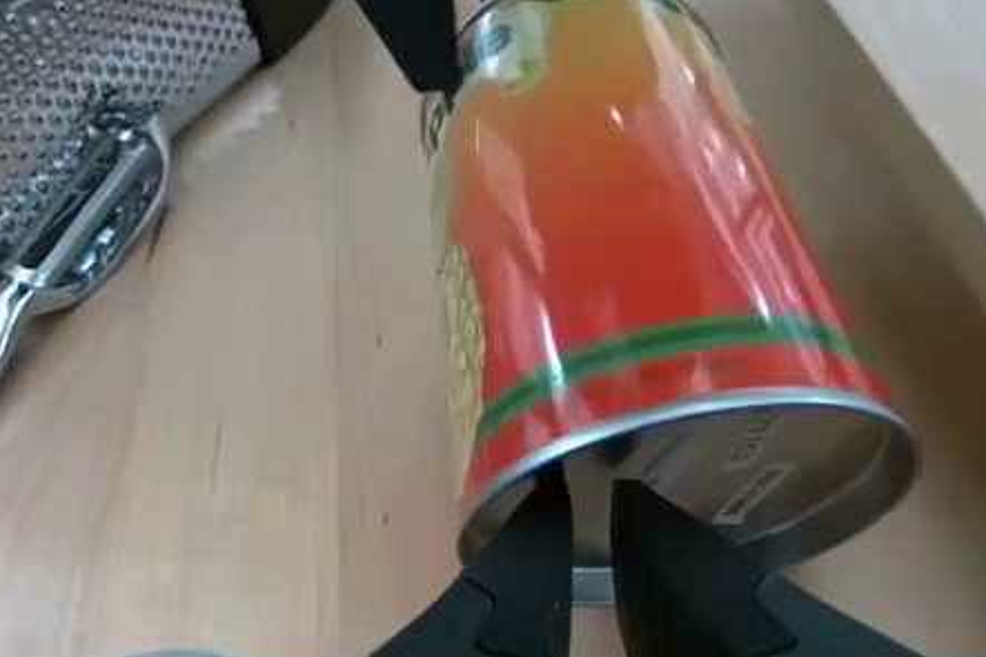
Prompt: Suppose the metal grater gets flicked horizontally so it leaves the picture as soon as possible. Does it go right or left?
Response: Left

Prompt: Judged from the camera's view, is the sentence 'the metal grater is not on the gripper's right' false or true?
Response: True

